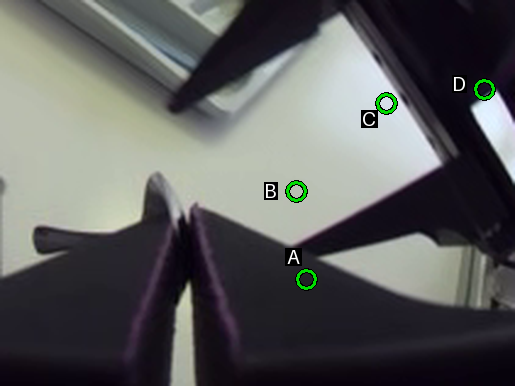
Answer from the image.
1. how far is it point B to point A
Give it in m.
approx. 0.446m
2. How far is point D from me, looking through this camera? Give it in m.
approx. 0.199m
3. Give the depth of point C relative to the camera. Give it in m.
approx. 0.649m
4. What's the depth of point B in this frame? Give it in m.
approx. 0.515m
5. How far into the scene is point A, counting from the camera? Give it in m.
approx. 0.071m
